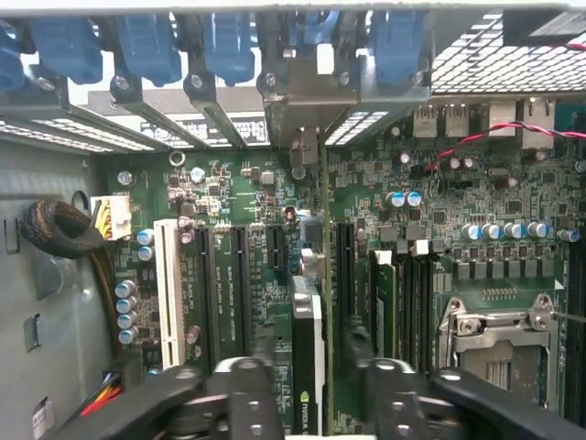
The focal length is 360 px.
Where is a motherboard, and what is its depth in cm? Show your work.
Pixel: (444, 251)
Endpoints: (118, 297), (569, 252)
Size in pixels = √((569 − 118)² + (297 − 252)²) = 453 px
True size ≈ 27.2 cm
Depth = focal length × true size / size in pixels = 360 × 27.2 / 453 = 21.6 cm
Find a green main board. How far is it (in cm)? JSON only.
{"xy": [363, 173], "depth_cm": 21.1}
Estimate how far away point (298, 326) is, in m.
0.146
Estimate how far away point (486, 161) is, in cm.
21.2
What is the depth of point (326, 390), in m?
0.149
